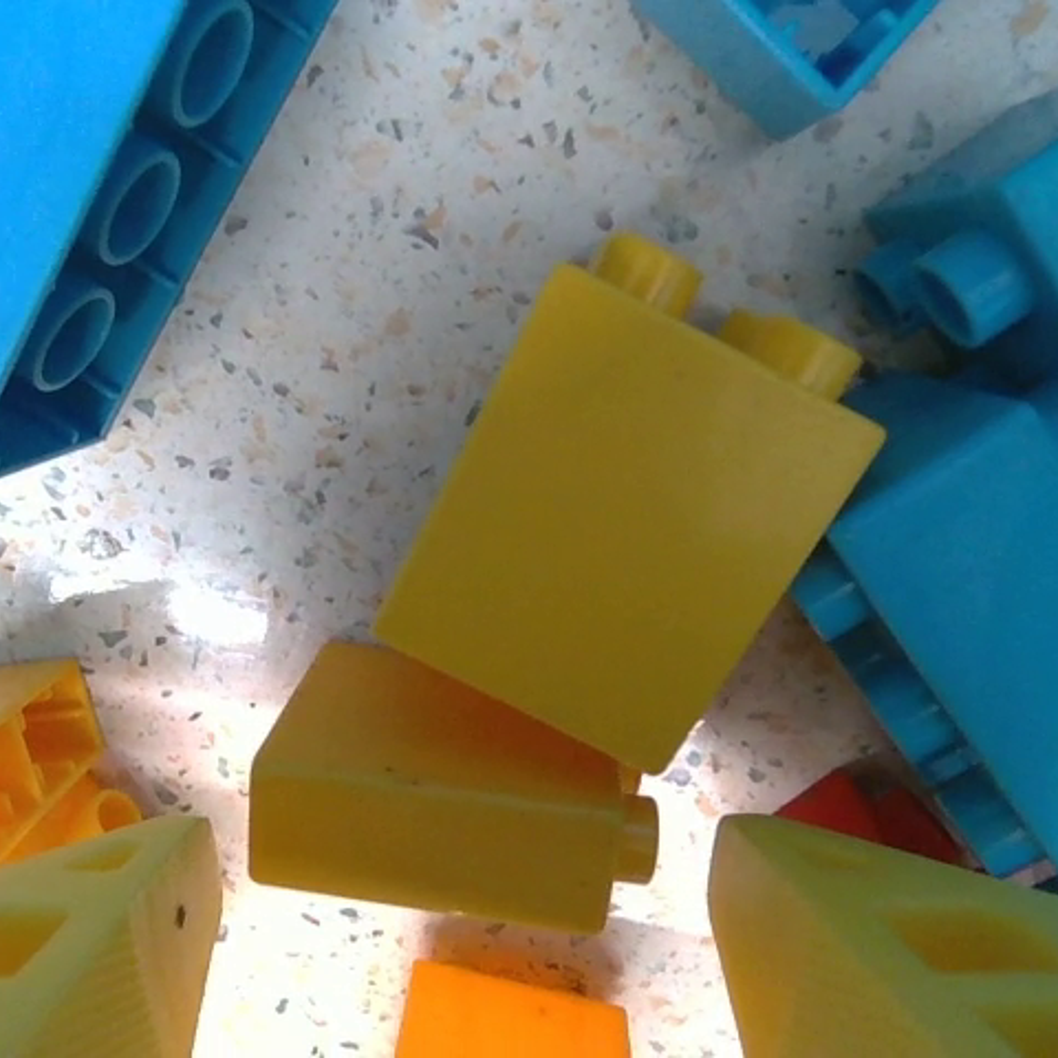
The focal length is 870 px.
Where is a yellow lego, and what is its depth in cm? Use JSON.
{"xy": [448, 805], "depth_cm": 8.4}
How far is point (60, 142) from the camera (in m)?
0.07
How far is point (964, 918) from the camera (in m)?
0.07
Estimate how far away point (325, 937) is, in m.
0.13
